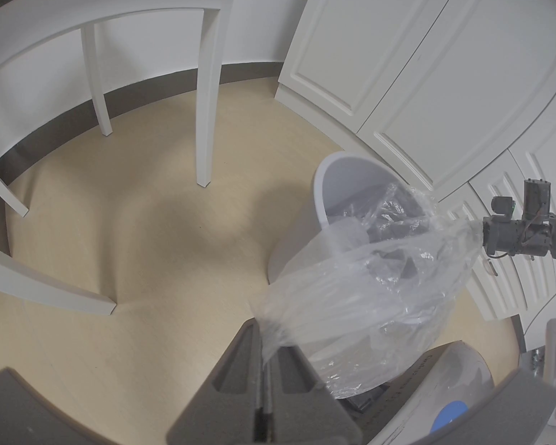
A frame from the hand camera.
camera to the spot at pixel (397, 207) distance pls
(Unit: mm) 253 millimetres.
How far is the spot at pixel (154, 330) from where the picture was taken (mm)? 247 millimetres.
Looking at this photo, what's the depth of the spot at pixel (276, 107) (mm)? 731 millimetres.
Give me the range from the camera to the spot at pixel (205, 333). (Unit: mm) 277 millimetres.
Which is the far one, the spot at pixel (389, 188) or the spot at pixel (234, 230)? The spot at pixel (234, 230).
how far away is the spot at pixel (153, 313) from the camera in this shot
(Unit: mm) 260 millimetres.
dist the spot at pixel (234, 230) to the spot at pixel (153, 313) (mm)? 230 millimetres.
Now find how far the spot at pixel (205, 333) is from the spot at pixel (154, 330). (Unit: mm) 90 millimetres.
